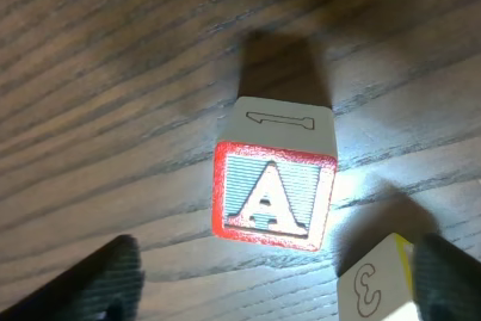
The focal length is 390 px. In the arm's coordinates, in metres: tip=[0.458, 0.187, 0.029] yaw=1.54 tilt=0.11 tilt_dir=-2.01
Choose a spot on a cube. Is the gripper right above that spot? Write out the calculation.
Cube: pixel (276, 156)
Where the gripper would land: (272, 245)
Offset right in the image ≈ 0.000 m
Offset up in the image ≈ 0.026 m
Image right, in the arm's axes = (cos(yaw), sin(yaw)) = (cos(1.54), sin(1.54)) = (0.031, 1.000)
Image up, in the arm's axes = (-sin(yaw), cos(yaw)) = (-1.000, 0.031)
Move = offset right × image right + offset up × image up = 0.000 × (0.031, 1.000) + 0.026 × (-1.000, 0.031) = (-0.026, 0.001) m
New position = tip + move = (0.458, 0.187) + (-0.026, 0.001) = (0.432, 0.188) m
Length of the move = √((-0.026)² + 0.001²) = 0.026 m
Lined up (within 0.02 m)? 0.026 ≥ 0.02, so no
